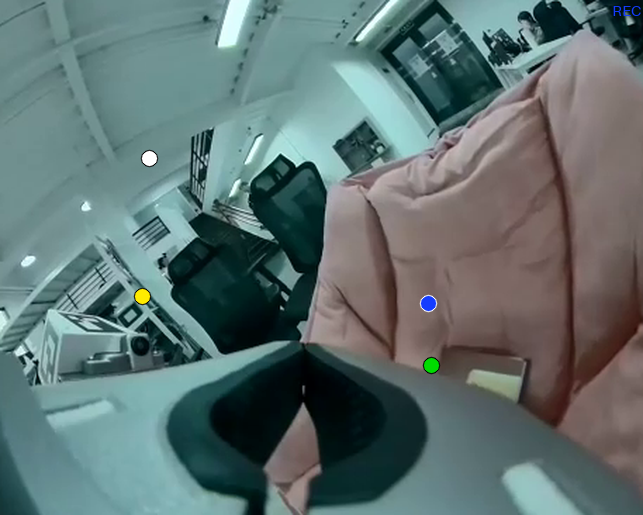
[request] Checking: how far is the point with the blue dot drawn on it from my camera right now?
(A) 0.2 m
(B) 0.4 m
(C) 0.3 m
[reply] B
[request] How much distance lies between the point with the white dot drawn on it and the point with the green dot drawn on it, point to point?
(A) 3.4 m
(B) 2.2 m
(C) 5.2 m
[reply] A
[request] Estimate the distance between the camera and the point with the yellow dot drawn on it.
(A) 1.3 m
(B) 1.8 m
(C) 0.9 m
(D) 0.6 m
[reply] B
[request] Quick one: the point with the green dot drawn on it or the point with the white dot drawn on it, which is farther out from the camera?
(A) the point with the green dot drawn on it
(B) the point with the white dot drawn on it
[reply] B
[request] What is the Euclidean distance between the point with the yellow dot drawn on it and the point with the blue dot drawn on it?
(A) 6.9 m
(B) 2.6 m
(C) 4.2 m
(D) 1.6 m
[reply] B
